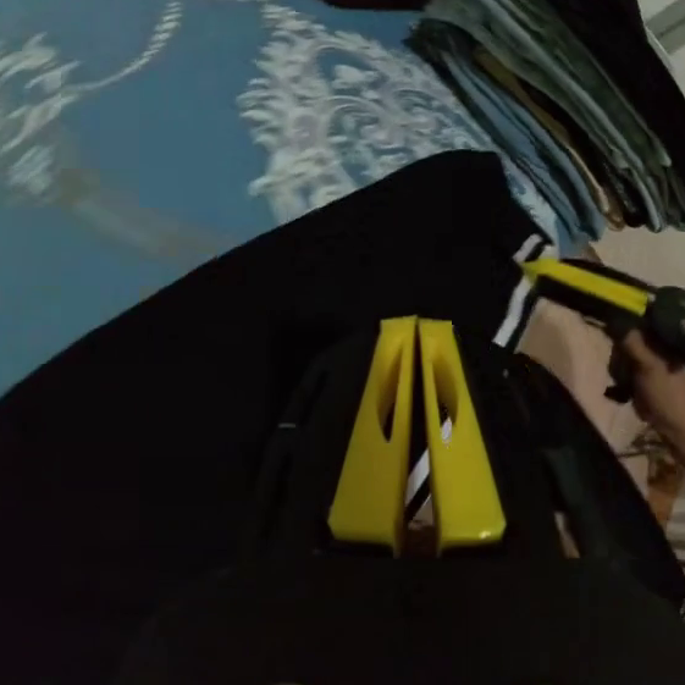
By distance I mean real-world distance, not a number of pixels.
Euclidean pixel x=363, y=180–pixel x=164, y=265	22.9 centimetres
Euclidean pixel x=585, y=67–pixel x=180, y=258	50.3 centimetres
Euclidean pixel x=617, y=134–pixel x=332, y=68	39.8 centimetres
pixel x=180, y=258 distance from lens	29.0 centimetres
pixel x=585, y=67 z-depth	26.4 centimetres
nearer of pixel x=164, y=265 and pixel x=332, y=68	Pixel x=164, y=265
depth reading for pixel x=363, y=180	36.6 centimetres
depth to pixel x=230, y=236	30.8 centimetres
